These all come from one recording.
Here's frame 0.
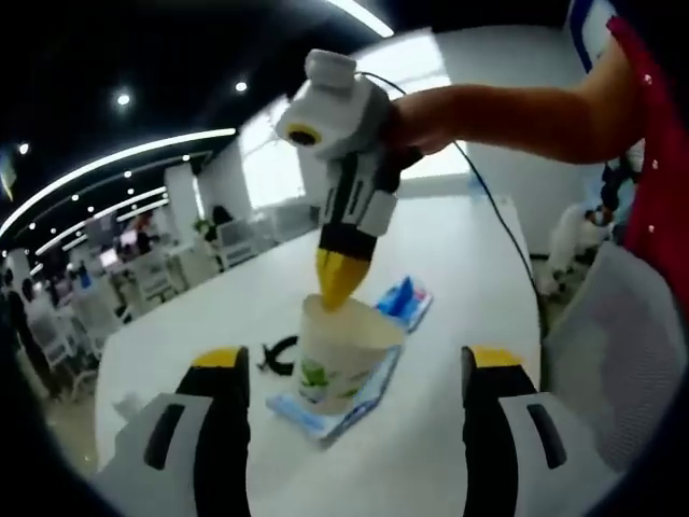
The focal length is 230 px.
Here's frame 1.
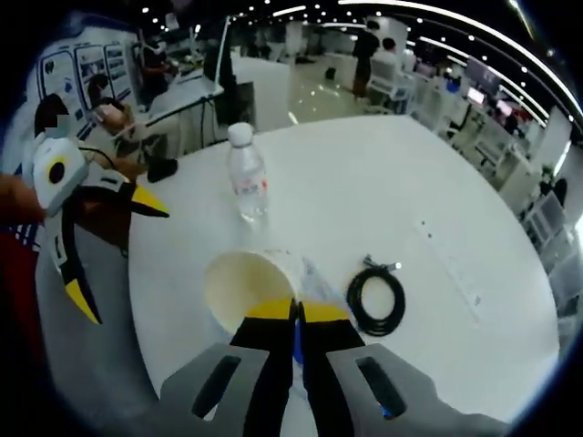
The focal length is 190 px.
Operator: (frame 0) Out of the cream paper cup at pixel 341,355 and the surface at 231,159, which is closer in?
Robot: the cream paper cup at pixel 341,355
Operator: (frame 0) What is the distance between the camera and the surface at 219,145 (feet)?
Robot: 14.6 feet
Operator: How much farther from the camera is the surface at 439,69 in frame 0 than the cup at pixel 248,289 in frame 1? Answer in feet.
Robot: 5.2 feet
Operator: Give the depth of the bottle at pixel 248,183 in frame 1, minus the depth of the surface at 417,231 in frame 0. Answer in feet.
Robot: -2.4 feet
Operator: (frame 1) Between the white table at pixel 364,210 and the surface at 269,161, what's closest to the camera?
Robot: the white table at pixel 364,210
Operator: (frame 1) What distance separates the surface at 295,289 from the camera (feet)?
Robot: 0.4 feet
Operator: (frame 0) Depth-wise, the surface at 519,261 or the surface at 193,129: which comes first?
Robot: the surface at 519,261
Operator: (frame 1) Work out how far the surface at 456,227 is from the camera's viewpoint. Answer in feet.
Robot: 1.2 feet
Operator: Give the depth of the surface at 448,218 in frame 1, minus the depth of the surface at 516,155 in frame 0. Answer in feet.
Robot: -4.1 feet
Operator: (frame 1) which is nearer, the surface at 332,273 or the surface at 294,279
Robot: the surface at 294,279
